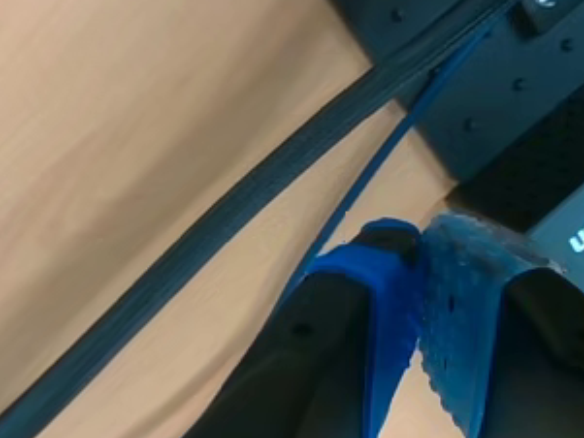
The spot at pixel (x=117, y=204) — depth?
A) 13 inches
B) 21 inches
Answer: A
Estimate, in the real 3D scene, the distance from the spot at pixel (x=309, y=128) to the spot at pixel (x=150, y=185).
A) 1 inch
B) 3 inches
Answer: B
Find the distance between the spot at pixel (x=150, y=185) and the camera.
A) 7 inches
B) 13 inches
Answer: B
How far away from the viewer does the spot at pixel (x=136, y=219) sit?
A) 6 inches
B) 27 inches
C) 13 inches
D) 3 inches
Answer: C
